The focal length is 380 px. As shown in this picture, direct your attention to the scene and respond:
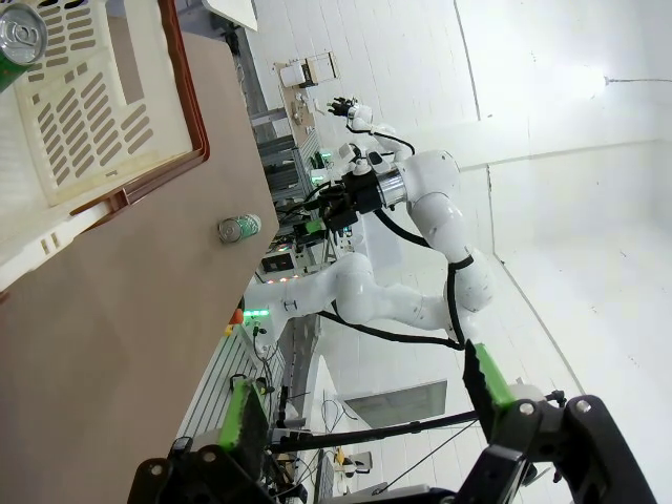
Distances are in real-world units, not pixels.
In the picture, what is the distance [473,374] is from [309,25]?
12.162ft

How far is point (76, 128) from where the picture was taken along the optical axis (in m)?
0.286

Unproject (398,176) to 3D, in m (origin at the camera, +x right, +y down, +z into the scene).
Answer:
(0.109, -0.187, 0.731)

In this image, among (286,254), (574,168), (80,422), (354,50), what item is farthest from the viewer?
(574,168)

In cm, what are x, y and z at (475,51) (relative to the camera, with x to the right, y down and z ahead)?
(124.6, -207.3, 302.6)

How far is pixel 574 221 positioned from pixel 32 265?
15.334 ft

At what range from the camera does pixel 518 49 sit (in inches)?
116.52

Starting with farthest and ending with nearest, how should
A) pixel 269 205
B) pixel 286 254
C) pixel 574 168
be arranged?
1. pixel 574 168
2. pixel 286 254
3. pixel 269 205

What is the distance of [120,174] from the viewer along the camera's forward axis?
0.977 feet

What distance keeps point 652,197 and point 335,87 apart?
4.029 m

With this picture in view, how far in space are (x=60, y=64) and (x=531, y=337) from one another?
11.274 feet

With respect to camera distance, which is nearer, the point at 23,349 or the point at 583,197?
the point at 23,349

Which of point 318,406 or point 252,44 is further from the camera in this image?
point 252,44

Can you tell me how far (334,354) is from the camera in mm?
3550

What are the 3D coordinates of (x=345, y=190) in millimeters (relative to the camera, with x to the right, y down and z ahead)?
(5, -159, 734)

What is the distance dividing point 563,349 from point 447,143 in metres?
2.209

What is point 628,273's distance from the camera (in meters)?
3.188

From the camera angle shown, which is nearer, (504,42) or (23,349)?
(23,349)

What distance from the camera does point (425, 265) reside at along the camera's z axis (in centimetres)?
380.5

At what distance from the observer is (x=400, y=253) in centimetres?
363.7

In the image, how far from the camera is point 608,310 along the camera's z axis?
2924mm

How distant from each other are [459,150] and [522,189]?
83.5 centimetres

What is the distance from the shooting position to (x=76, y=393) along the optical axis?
312mm
